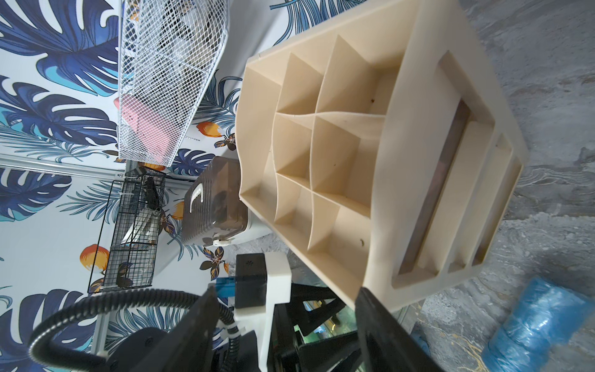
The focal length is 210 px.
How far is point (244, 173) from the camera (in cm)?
27.3
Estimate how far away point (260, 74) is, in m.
0.25
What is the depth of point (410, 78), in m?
0.09
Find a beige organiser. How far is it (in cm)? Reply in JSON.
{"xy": [383, 152], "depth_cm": 9.6}
